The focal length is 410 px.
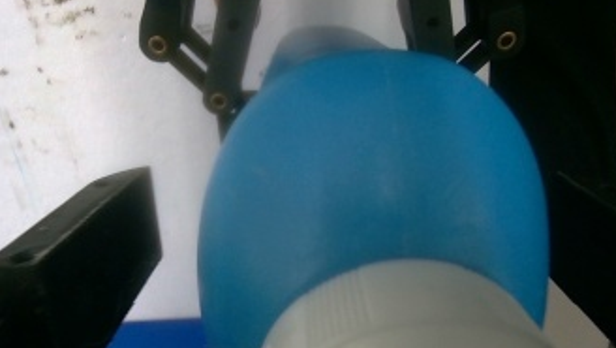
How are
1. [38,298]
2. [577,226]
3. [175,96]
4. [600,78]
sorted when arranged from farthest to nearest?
[600,78] > [175,96] > [577,226] > [38,298]

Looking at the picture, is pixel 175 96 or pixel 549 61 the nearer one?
pixel 175 96

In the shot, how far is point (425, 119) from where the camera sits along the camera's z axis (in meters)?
0.067

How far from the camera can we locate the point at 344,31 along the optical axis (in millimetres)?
228

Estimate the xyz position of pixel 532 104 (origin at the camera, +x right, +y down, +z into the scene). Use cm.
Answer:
(18.8, -5.8, 34.1)

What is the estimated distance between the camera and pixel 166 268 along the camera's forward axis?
28.3 cm

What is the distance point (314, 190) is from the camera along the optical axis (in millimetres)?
80

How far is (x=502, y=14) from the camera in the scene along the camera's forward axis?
0.124m

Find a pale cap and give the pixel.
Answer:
(414, 341)

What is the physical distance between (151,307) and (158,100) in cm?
15.1

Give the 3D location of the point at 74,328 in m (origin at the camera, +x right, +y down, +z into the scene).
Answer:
(-0.041, 0.027, 0.070)

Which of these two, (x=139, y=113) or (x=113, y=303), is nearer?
(x=113, y=303)

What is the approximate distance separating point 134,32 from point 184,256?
5.77 inches

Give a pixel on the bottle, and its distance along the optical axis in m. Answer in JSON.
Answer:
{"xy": [376, 179], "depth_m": 0.065}

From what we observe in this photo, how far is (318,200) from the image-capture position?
0.079 meters

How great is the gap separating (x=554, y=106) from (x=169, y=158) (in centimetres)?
30.7

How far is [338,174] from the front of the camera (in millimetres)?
80

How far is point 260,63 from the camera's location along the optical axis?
23.7cm

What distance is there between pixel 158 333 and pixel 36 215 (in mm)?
115
